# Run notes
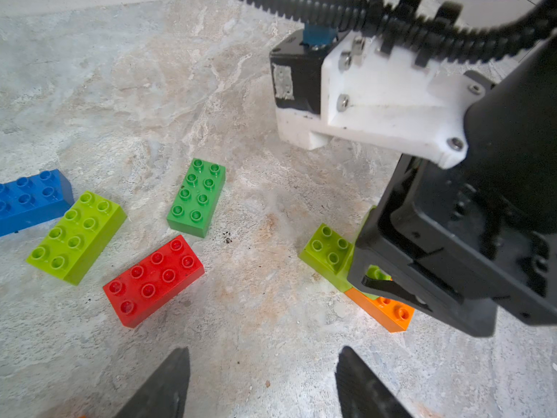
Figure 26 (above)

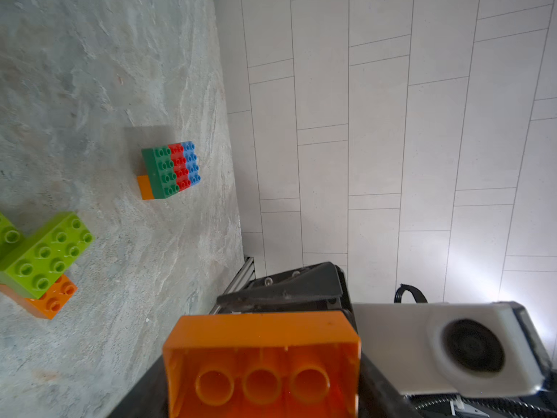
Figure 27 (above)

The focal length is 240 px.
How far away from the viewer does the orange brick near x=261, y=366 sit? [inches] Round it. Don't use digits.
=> Three inches.
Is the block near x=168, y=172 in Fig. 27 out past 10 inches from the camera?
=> Yes.
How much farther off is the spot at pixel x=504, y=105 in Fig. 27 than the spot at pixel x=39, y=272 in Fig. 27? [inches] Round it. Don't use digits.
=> Fourteen inches.
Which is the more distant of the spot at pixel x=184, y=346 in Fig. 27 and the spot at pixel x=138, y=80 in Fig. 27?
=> The spot at pixel x=138, y=80 in Fig. 27.
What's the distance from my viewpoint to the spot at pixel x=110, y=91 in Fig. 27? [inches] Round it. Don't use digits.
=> Eleven inches.
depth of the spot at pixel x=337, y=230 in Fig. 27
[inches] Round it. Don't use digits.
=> Twenty-six inches.
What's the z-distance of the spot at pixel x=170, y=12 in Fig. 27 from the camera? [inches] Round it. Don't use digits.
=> Sixteen inches.
